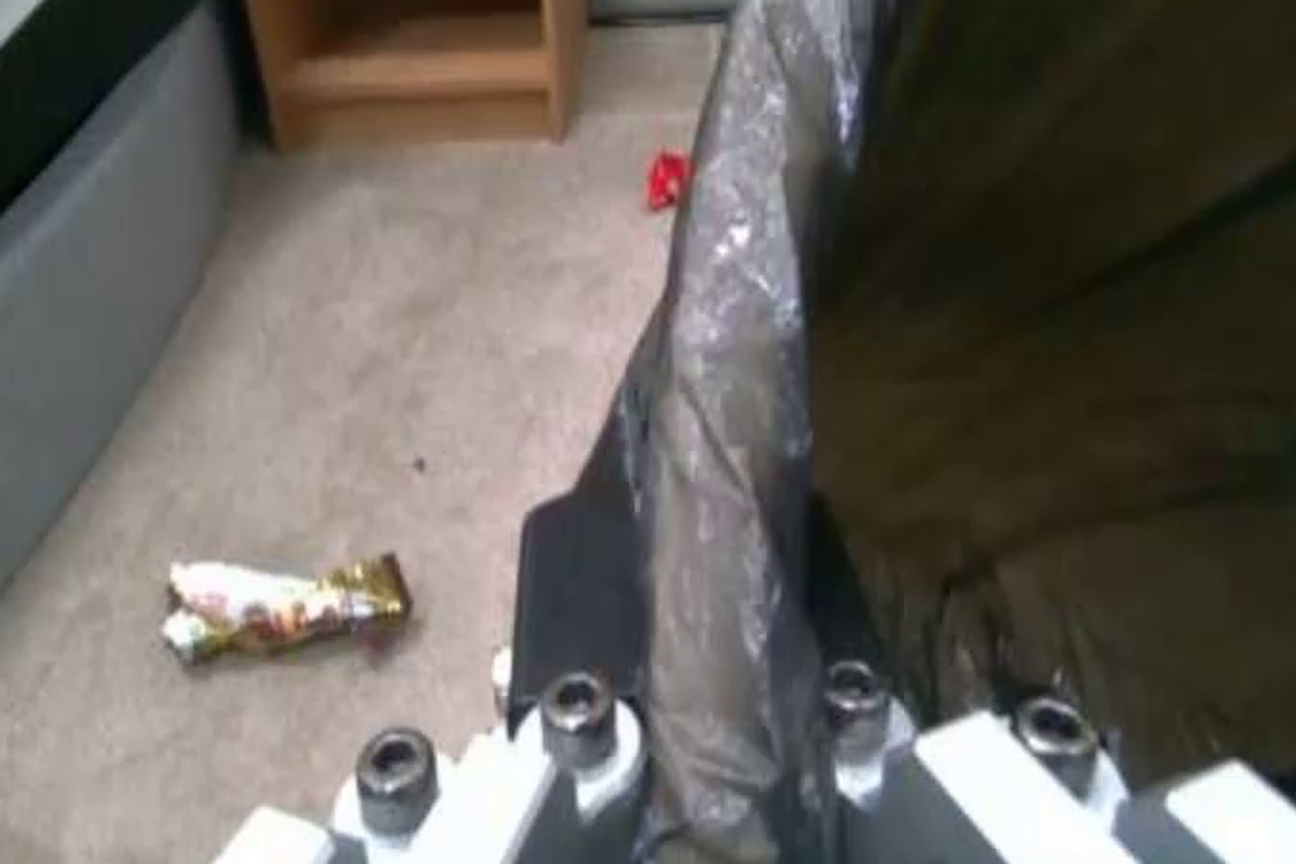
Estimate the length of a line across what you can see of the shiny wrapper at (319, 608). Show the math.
Physical size ≈ 18.2 cm
Opposite edges: (170, 614), (409, 605)
Apparent size = √((409 − 170)² + (614 − 605)²) = 239 px
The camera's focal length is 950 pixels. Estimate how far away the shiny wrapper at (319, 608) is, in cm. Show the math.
Depth = focal length × physical size ÷ apparent size = 950 × 18.2 ÷ 239 = 72.3 cm
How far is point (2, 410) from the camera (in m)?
0.79
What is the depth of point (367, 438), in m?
0.90
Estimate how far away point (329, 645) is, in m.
0.73
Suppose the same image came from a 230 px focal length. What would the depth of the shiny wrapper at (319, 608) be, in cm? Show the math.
Depth = focal length × physical size ÷ apparent size = 230 × 18.2 ÷ 239 = 17.5 cm
